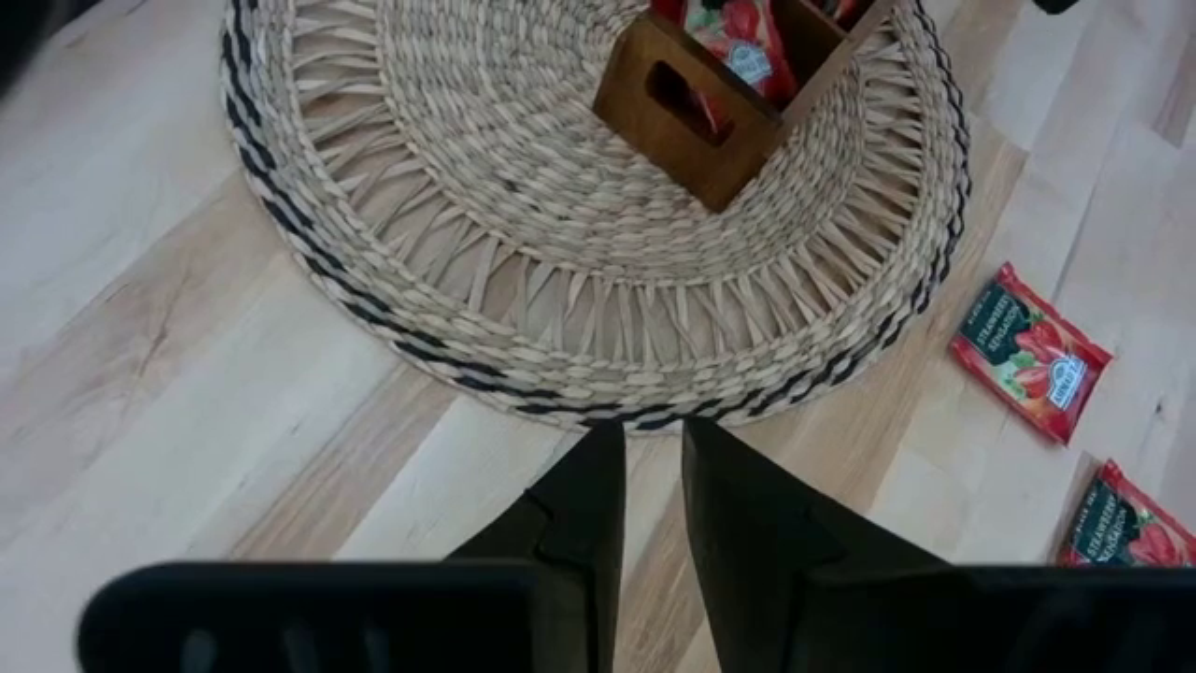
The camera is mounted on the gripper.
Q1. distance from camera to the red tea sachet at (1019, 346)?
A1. 30.2 cm.

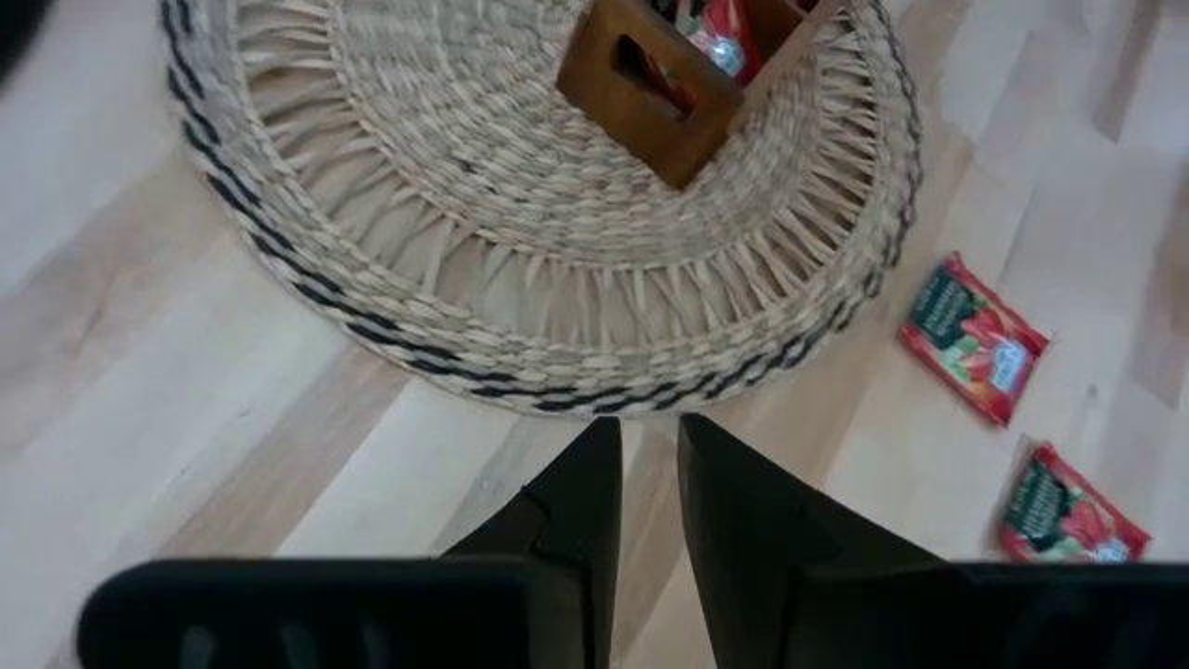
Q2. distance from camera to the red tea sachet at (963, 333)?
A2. 31.1 cm.

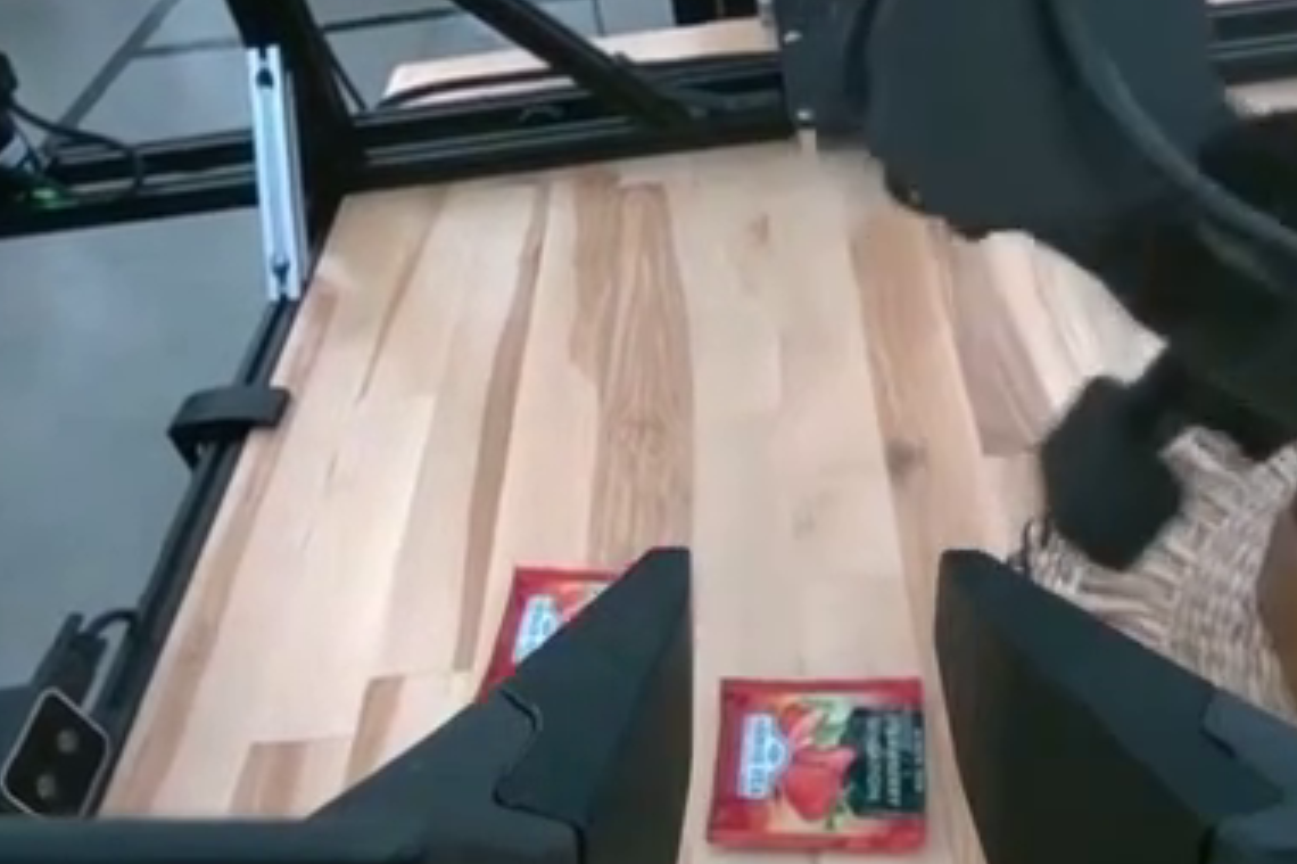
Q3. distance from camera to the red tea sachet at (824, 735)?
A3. 40.1 cm.

